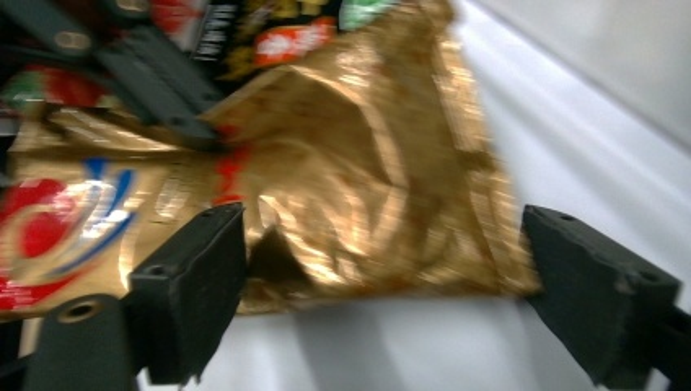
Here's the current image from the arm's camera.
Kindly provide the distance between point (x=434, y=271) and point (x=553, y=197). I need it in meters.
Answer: 0.053 m
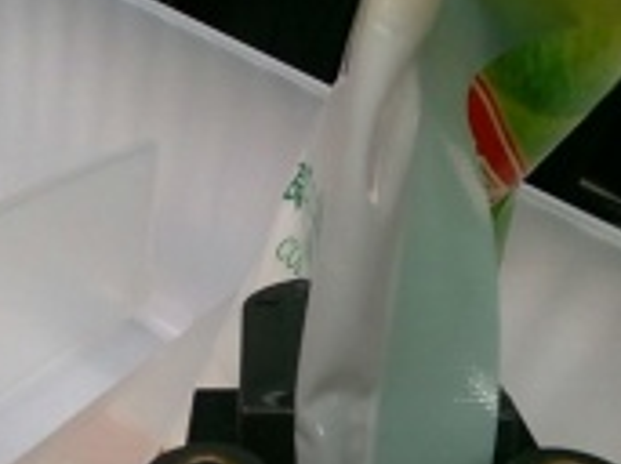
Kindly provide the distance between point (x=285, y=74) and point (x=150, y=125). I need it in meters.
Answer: 0.046 m
